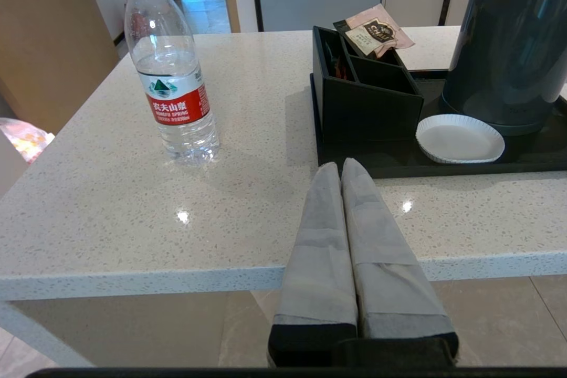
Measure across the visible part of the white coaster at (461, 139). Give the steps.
Actual span ≈ 10.4 cm
Edge pixels: (416, 139), (503, 139)
Span in the image = 503 − 416 = 87 px
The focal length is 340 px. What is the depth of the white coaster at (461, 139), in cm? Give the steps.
Distance from the camera = focal length × actual span / span in the image = 340 × 10.4 / 87 = 40.6 cm
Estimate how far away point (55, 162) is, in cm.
42.8
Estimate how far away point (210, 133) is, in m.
0.402
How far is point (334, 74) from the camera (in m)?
0.450
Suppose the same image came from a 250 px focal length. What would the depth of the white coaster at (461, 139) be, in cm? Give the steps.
Distance from the camera = focal length × actual span / span in the image = 250 × 10.4 / 87 = 29.9 cm
